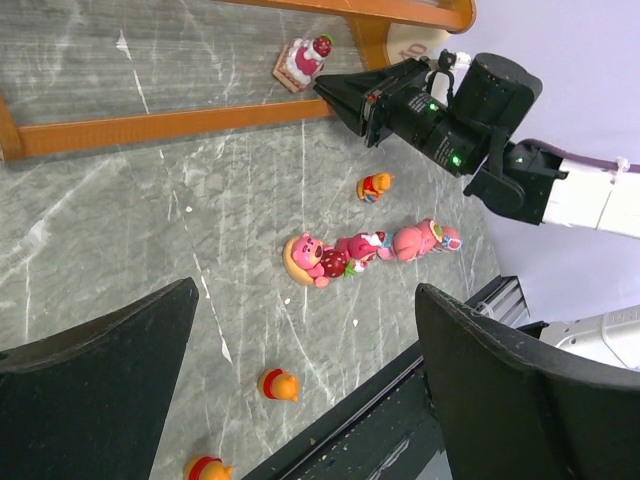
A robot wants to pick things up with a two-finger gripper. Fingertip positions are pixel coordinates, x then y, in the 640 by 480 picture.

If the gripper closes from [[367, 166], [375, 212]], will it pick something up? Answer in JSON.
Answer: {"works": true}

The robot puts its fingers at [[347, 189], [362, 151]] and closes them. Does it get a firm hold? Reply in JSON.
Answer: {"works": false, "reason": "misses"}

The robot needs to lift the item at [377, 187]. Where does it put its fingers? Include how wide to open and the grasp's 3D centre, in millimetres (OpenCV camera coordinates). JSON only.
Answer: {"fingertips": [[363, 170], [377, 208]], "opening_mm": 54, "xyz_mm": [70, -72, 528]}

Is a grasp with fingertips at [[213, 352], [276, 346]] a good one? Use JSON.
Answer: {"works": false, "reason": "misses"}

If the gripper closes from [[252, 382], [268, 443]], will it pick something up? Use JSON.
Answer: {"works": false, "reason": "slips"}

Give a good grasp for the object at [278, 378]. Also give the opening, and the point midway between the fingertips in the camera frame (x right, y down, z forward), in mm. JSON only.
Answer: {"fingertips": [[264, 347], [280, 422]], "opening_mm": 74, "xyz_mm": [-45, 139, 381]}

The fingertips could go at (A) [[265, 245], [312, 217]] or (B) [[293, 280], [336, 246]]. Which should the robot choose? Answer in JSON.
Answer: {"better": "B", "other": "slips"}

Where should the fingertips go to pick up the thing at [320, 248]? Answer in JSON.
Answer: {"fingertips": [[290, 281], [334, 237]]}

